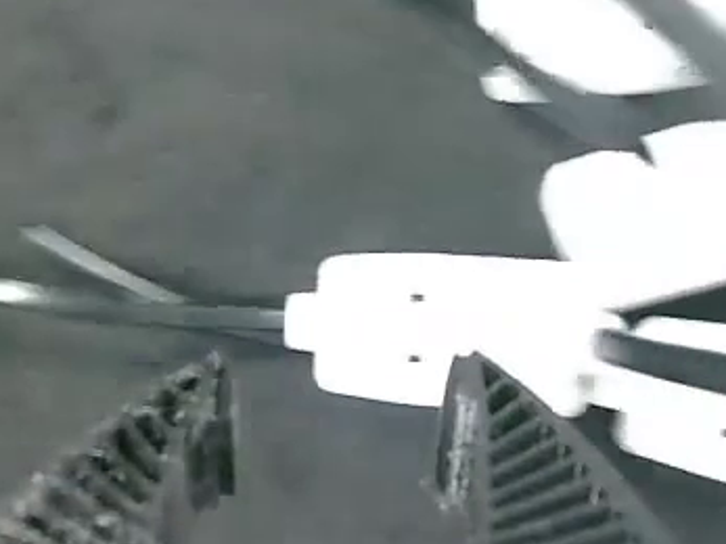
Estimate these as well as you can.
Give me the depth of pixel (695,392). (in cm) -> 17.9 cm
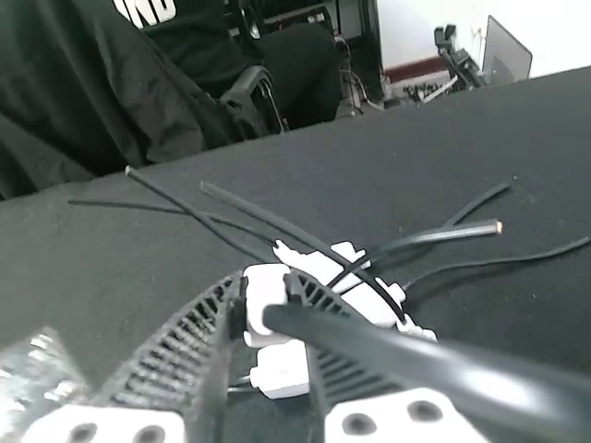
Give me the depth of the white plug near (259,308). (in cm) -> 12.0 cm
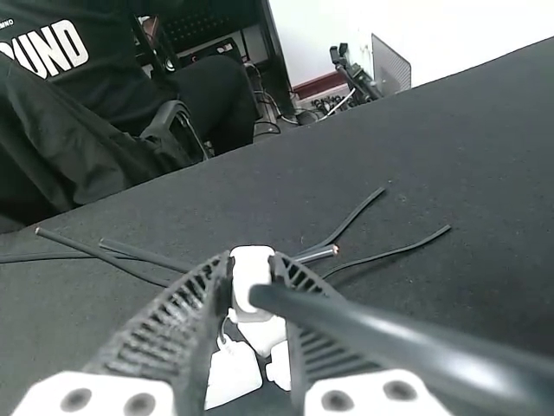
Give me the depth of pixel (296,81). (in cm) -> 156.3 cm
